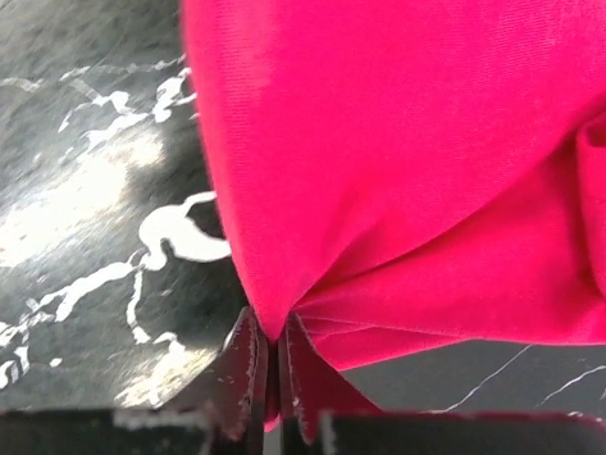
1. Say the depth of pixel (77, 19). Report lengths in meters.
roughly 0.122 m
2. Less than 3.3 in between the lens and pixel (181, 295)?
no
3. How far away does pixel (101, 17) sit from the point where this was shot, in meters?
roughly 0.123 m
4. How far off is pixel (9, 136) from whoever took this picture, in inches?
roughly 4.9 in
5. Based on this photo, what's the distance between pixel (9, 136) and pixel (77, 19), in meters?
roughly 0.034 m
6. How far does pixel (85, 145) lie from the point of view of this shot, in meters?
roughly 0.129 m
